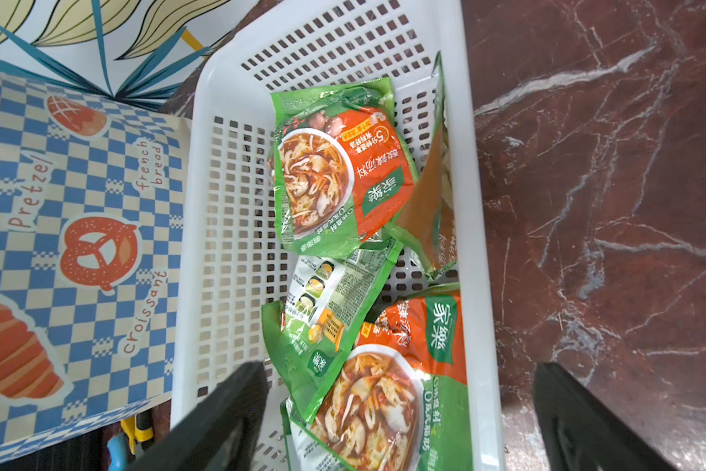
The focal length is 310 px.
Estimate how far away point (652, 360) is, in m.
0.187
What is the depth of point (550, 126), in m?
0.234
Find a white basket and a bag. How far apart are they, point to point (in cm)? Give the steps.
White basket: pixel (366, 25), depth ≈ 24.6 cm
Bag: pixel (345, 175), depth ≈ 26.2 cm
Gap in the image plane ≈ 11.2 cm
Depth gap = 26.2 − 24.6 = 1.6 cm
Distance = √(gap in the image plane² + depth gap²) = √(11.2² + 1.6²) = 11.3 cm
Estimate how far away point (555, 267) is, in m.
0.220
